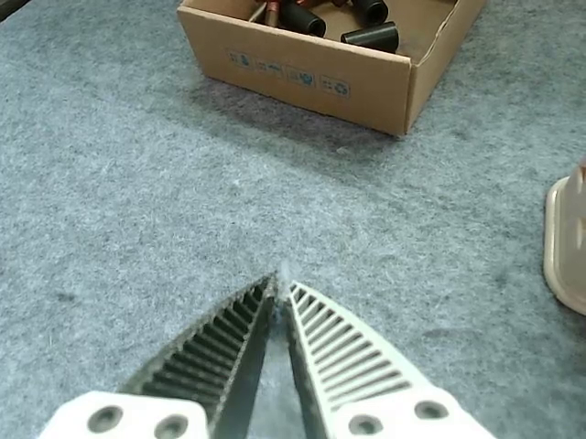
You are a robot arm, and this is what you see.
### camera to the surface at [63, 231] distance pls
237 mm

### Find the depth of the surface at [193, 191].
240 mm

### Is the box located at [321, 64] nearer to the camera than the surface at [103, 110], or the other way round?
the box located at [321, 64]

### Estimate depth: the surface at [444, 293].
187 mm

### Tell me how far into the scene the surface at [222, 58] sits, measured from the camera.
264 mm

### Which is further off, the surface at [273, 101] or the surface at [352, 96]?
the surface at [273, 101]

